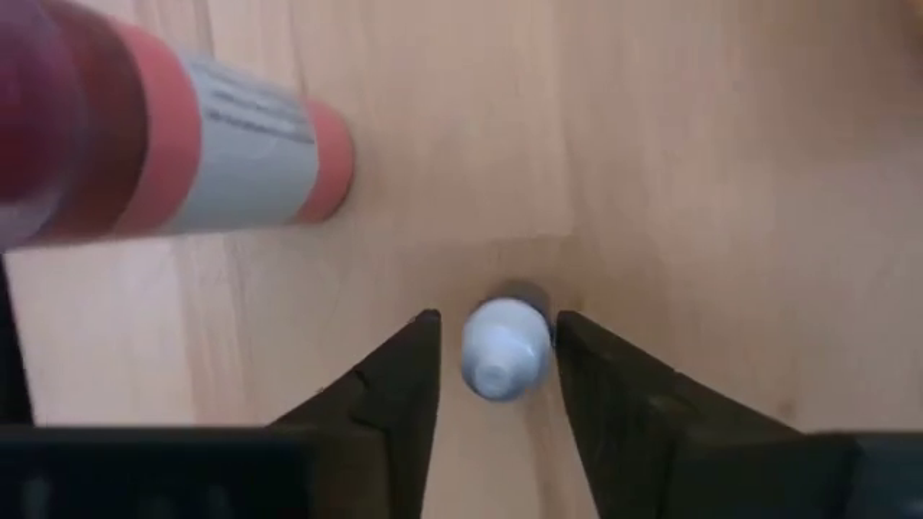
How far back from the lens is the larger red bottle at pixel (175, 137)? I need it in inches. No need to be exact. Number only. 3
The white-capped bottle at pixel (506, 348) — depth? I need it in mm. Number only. 87
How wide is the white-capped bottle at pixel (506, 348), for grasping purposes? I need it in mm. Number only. 18
